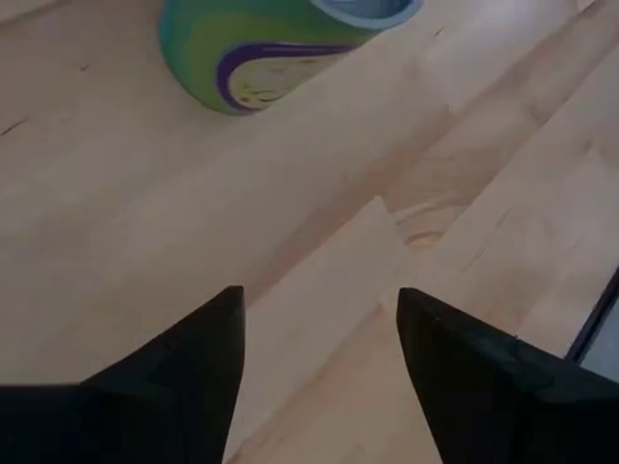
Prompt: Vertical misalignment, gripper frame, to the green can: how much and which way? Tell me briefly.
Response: Move 6.6 centimetres up.

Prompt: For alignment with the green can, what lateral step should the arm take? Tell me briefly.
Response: Around 2.3 centimetres left.

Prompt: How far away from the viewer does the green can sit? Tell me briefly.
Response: It's 12.8 centimetres away.

